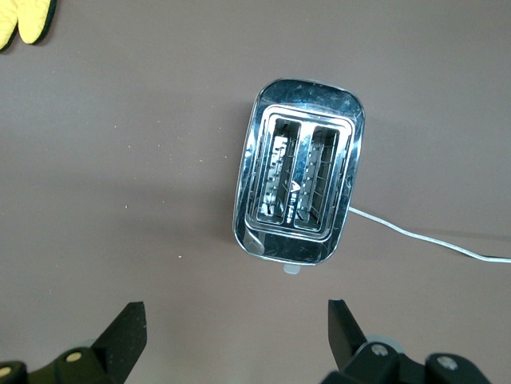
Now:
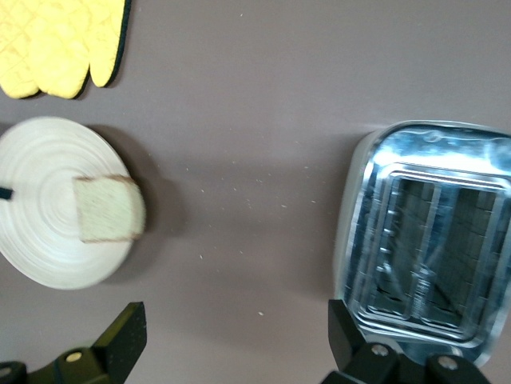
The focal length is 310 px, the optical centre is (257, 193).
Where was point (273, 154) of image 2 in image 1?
[193, 115]
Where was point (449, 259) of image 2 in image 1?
[318, 190]
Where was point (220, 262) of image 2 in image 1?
[144, 210]
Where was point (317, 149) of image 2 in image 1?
[229, 112]
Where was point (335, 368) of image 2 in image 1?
[243, 300]
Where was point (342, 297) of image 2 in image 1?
[236, 211]
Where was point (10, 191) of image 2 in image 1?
out of view
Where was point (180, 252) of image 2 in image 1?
[107, 203]
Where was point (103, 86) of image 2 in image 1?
[32, 43]
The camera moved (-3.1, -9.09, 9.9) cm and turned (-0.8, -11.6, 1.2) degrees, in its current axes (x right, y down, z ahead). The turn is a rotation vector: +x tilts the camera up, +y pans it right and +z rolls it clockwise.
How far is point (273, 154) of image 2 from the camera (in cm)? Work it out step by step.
Match in image 1: (193, 115)
Lens distortion: small
Corrected for the turn = (193, 115) rotated by (0.8, 11.6, -1.2) degrees = (255, 113)
Parallax in y = 113 - 154 = -41 px
Pixels from centre = 113 - 193 = -80 px
Depth = (focal length × move down - pixels from centre × move ahead) / parallax = (310 × (-9.09) - (-80) × 9.9) / (-41) = (-2817.9 - (-792)) / (-41) = -2025.9 / (-41) = 49.4 cm
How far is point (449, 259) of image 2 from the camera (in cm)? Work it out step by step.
Match in image 1: (318, 190)
Lens distortion: small
Corrected for the turn = (318, 190) rotated by (0.8, 11.6, -1.2) degrees = (387, 183)
Parallax in y = 183 - 259 = -76 px
Pixels from centre = 183 - 193 = -10 px
Depth = (focal length × move down - pixels from centre × move ahead) / parallax = (310 × (-9.09) - (-10) × 9.9) / (-76) = (-2817.9 - (-99)) / (-76) = -2718.9 / (-76) = 35.8 cm
